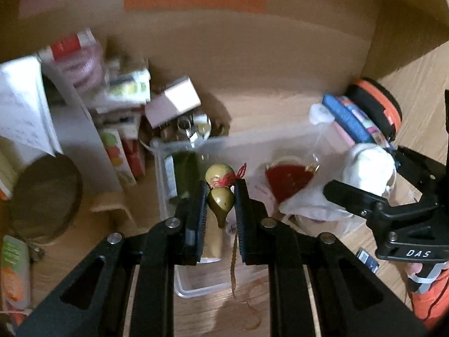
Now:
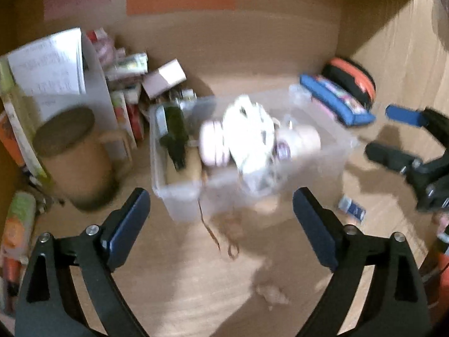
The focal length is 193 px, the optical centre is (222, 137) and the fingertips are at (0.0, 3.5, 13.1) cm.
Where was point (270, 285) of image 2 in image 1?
out of view
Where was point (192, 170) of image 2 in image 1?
[212, 237]
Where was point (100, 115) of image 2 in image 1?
[88, 158]
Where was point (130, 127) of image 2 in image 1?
[128, 167]
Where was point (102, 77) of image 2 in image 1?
[86, 113]
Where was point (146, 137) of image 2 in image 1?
[149, 173]
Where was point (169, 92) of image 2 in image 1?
[177, 119]
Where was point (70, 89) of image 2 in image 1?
[39, 144]
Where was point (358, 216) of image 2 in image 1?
[373, 268]
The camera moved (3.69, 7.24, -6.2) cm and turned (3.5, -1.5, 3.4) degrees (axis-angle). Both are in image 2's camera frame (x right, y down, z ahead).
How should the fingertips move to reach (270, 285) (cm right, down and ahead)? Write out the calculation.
In image 1: out of view, so can't triangulate
Estimated depth ≈ 14.9 cm
Right of the camera ≈ 4.9 cm
Down from the camera ≈ 15.0 cm
Offset = (right, down, depth) - fingertips = (4.9, 15.0, 14.9) - (0.0, 3.5, 13.1) = (4.9, 11.5, 1.8) cm
Would the fingertips close on that exact spot? no
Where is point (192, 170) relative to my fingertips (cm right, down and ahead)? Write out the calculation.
In image 1: (212, 237)
Lens distortion: too large to triangulate
Estimated depth ≈ 23.9 cm
Right of the camera = (x - centre x) * depth / focal length = (192 - 222) * 23.9 / 193 = -3.7 cm
Down from the camera = (y - centre y) * depth / focal length = (170 - 137) * 23.9 / 193 = 4.1 cm
Offset = (right, down, depth) - fingertips = (-3.7, 4.1, 23.9) - (0.0, 3.5, 13.1) = (-3.7, 0.6, 10.8) cm
Would the fingertips close on that exact spot? no
